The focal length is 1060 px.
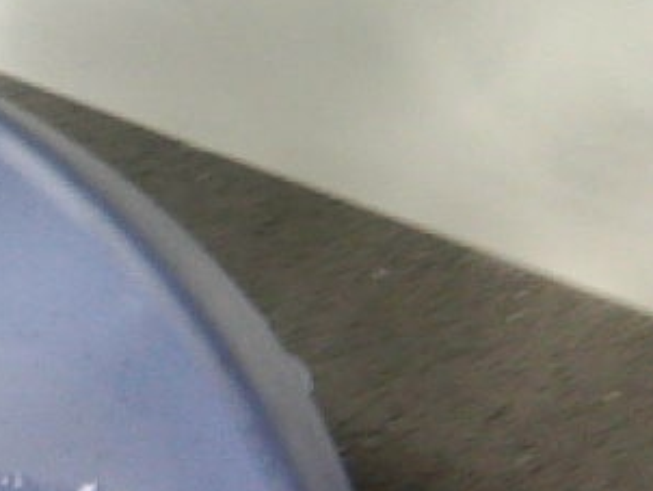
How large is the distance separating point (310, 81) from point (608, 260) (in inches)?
4.87

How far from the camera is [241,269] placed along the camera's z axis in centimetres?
38.9

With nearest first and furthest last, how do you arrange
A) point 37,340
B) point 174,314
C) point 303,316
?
point 174,314 → point 37,340 → point 303,316

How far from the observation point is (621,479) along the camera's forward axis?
0.344m

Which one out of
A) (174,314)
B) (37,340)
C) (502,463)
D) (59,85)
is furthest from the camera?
(59,85)

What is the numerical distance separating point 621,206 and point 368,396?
4.23 inches

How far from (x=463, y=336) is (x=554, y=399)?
0.127 feet

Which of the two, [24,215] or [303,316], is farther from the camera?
[303,316]

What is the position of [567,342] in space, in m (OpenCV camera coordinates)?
(0.085, 0.034, 0.369)

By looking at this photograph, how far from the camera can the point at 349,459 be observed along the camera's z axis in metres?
0.352

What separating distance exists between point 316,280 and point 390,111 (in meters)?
0.068

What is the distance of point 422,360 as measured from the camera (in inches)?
14.50

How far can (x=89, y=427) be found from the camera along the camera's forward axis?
15.6cm

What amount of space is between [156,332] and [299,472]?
0.127ft

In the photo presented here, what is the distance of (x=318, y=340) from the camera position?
374 mm

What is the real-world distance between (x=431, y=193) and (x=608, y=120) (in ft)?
0.264

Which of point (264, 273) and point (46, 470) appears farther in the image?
point (264, 273)

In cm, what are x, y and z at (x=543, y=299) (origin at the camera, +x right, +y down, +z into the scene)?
(7.8, 1.9, 37.8)

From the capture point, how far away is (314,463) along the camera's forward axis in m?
0.114

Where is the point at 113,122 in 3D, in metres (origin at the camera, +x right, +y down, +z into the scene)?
(-0.084, -0.048, 0.427)

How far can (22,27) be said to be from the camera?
41.2cm

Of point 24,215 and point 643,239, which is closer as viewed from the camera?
point 24,215

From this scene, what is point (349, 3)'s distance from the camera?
0.330m
